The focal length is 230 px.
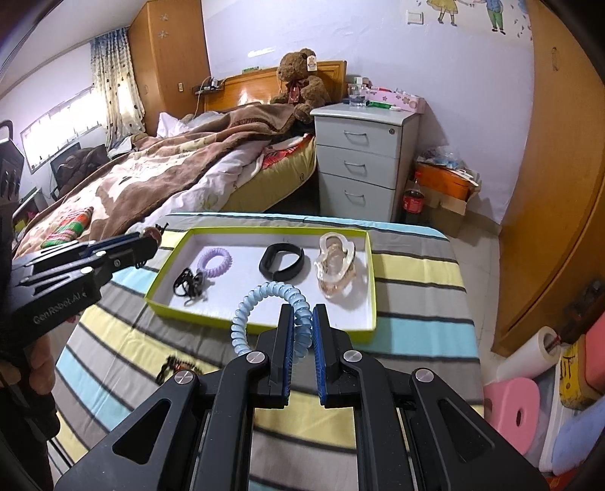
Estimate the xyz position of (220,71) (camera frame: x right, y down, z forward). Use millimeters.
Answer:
(-740, -1683, 1557)

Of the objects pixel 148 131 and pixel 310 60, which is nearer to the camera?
pixel 310 60

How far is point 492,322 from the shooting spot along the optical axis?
0.69 m

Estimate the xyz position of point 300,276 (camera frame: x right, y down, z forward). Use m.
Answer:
(-0.001, 0.030, 0.301)

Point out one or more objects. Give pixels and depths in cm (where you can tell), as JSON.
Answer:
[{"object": "lime-green tray", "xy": [197, 314], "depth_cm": 23.0}, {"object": "grey nightstand", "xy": [363, 166], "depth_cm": 92.4}, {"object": "black hair tie", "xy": [189, 283]}, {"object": "purple coil", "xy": [214, 261], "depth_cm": 33.6}, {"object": "pale blue coil bracelet", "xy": [265, 293]}, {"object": "cola bottle", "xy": [412, 200], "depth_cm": 97.1}]

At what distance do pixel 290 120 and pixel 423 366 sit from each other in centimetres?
113.6

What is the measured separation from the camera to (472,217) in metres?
1.11

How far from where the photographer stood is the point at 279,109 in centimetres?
103.4

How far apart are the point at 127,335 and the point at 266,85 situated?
1733mm

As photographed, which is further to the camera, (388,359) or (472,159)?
(472,159)

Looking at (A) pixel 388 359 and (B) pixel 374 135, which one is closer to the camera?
(A) pixel 388 359

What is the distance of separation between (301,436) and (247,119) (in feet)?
3.98

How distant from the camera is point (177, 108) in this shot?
5.293 feet

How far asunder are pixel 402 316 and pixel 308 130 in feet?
3.42

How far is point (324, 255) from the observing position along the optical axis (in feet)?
0.91

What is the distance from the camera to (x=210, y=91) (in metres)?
1.58

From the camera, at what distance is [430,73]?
0.79 m

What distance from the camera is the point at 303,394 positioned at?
19.5cm
